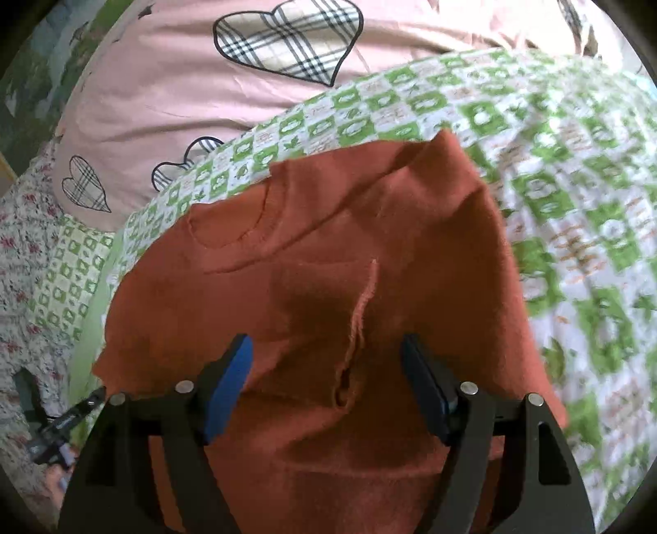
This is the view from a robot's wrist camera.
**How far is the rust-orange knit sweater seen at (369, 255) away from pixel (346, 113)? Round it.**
roughly 19 centimeters

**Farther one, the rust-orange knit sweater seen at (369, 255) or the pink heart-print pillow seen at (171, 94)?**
the pink heart-print pillow

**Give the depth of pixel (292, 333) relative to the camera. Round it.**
roughly 15 centimeters

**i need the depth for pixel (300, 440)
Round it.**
roughly 11 centimeters

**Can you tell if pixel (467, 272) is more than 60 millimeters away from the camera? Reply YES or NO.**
YES

